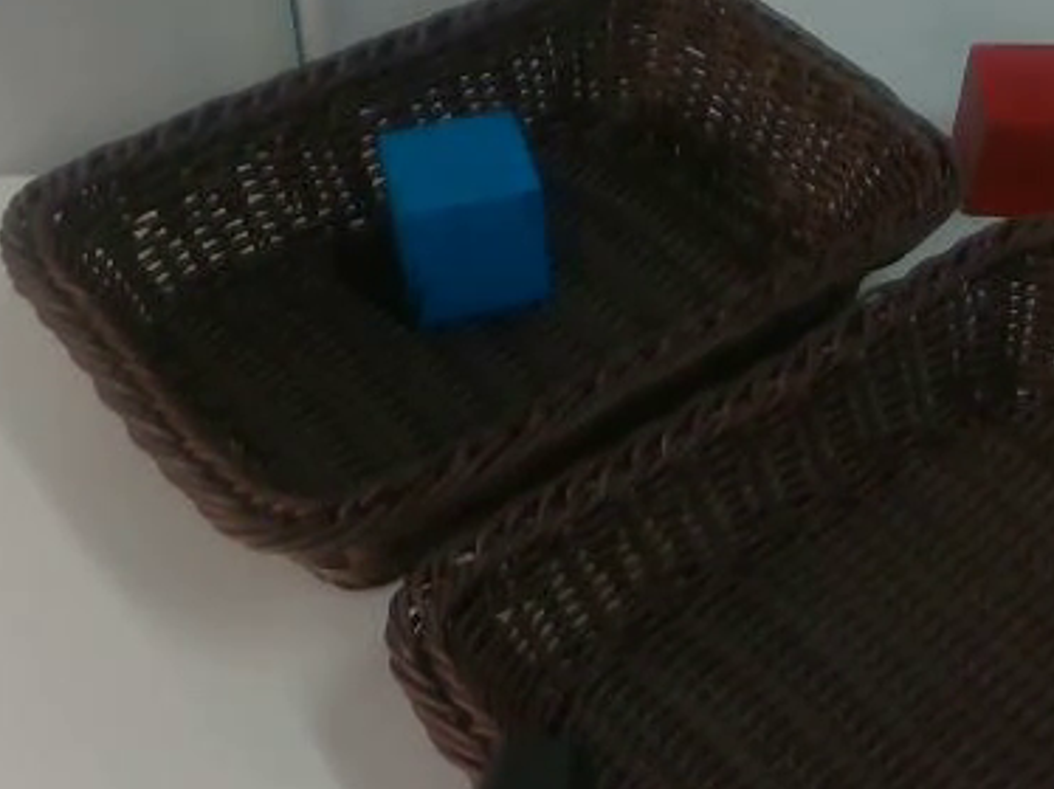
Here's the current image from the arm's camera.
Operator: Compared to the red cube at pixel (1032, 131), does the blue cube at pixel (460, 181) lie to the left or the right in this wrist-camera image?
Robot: left
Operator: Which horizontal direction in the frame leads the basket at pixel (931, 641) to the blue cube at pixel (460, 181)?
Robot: left
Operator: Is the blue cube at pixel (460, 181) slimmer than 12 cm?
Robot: yes
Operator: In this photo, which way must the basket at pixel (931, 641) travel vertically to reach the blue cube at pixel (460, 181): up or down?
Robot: up
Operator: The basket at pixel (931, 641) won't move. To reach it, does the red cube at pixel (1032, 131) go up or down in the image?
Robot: down
